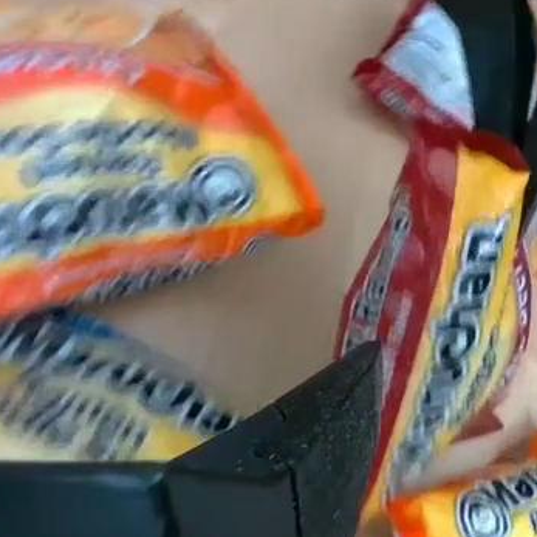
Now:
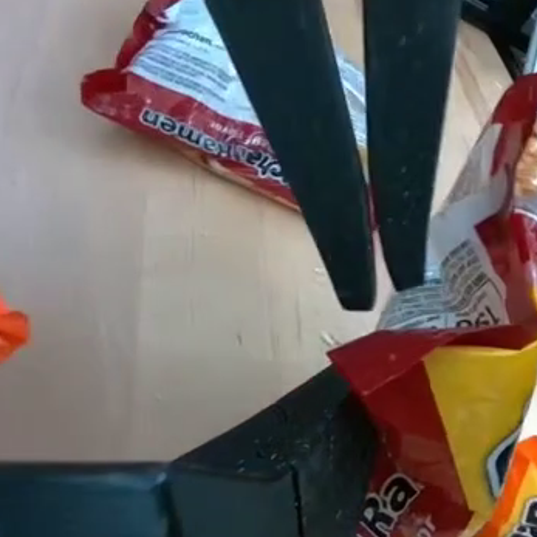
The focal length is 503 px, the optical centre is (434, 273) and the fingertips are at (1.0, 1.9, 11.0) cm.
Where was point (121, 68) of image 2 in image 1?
[378, 58]
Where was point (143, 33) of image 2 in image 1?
[396, 34]
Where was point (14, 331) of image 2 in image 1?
[314, 219]
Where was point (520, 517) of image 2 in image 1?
out of view
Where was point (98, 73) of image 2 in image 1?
[366, 60]
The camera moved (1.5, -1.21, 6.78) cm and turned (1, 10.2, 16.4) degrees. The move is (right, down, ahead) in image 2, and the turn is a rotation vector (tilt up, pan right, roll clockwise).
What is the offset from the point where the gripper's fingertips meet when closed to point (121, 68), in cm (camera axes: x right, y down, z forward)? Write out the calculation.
Same point in image 1: (378, 58)
Lens distortion: small
With the camera's turn undone = (378, 58) rotated by (-1, -10.2, -16.4) degrees = (226, 97)
Shift in x = 226 - 121 = 105 px
Pixels from centre = 226 - 434 = -208 px
Depth = (focal length * move right - pixels from centre * move ahead) / shift = (503 * 1.5 - (-208) * 6.78) / 105 = (754.5 - (-1410.24)) / 105 = 2164.74 / 105 = 20.6 cm
Right of the camera ~ -13.0 cm
Down from the camera ~ -8.5 cm
Offset = (right, down, depth) - fingertips = (-13.0, -8.5, 20.6) - (1.0, 1.9, 11.0) = (-14.0, -10.4, 9.6) cm
Would the fingertips close on that exact spot? no
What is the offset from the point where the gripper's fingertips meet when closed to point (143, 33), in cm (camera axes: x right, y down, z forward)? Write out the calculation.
Same point in image 1: (396, 34)
Lens distortion: small
With the camera's turn undone = (396, 34) rotated by (-1, -10.2, -16.4) degrees = (238, 69)
Shift in x = 238 - 143 = 95 px
Pixels from centre = 238 - 434 = -196 px
Depth = (focal length * move right - pixels from centre * move ahead) / shift = (503 * 1.5 - (-196) * 6.78) / 95 = (754.5 - (-1328.88)) / 95 = 2083.38 / 95 = 21.9 cm
Right of the camera ~ -12.9 cm
Down from the camera ~ -10.6 cm
Offset = (right, down, depth) - fingertips = (-12.9, -10.6, 21.9) - (1.0, 1.9, 11.0) = (-13.9, -12.5, 10.9) cm
Would the fingertips close on that exact spot? no
